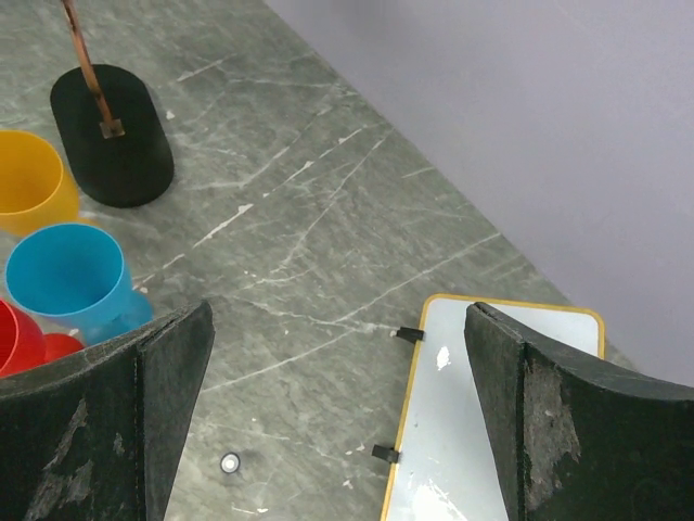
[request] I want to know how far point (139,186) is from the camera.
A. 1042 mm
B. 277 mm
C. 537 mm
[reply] C.
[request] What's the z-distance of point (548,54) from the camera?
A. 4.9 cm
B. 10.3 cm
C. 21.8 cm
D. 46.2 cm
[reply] D.
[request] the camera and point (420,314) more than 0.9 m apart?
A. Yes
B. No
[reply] B.
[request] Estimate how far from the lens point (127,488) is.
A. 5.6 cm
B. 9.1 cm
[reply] B.
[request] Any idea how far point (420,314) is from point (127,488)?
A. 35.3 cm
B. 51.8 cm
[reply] B.
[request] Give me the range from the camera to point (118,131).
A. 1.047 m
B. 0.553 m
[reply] B.
